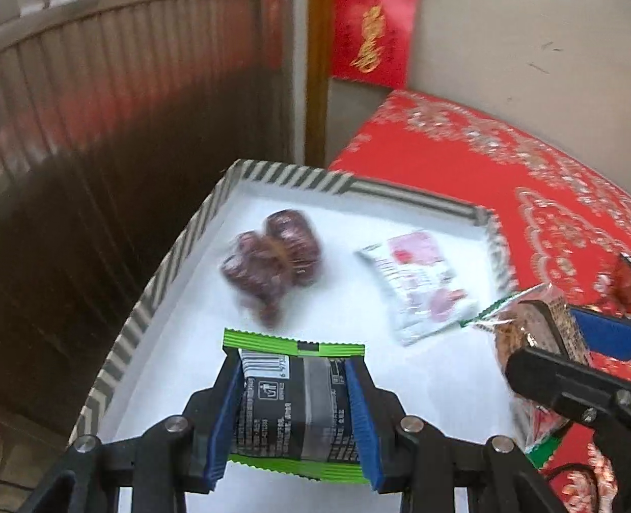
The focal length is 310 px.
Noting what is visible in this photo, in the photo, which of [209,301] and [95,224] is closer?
[209,301]

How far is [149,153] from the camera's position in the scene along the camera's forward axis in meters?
0.314

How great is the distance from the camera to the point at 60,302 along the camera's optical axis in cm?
23.7

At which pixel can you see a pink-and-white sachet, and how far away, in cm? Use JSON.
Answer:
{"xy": [419, 279], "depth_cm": 19.7}

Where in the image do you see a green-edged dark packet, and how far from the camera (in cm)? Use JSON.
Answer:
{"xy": [297, 412], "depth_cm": 9.6}

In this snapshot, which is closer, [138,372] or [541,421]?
[541,421]

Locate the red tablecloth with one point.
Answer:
(551,177)

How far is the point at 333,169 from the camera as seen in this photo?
317 millimetres

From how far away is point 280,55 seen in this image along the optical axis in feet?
1.713

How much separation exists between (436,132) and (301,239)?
1.173 ft

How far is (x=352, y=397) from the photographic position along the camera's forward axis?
0.327 feet

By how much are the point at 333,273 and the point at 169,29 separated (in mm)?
329

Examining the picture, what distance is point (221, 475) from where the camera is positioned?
0.066 m

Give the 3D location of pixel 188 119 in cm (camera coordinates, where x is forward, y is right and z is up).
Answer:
(35.9, -16.3, 18.4)

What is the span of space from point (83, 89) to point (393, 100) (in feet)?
1.623

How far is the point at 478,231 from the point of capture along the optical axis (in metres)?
0.245

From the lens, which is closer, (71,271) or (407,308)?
(407,308)

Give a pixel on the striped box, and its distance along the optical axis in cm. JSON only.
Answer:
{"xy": [155, 284], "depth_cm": 16.3}

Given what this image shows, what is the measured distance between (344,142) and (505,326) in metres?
0.729

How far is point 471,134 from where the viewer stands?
44.9 centimetres

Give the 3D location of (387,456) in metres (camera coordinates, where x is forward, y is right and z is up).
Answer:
(0.066, 0.020, -0.050)
